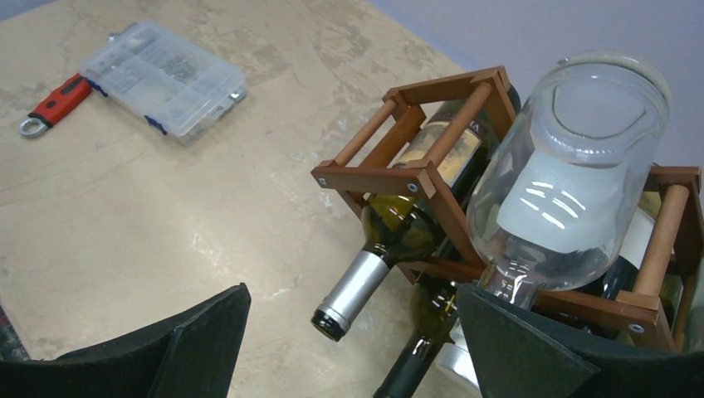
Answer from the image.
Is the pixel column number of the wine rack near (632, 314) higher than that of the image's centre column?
yes
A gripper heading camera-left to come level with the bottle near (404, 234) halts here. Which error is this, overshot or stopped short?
overshot
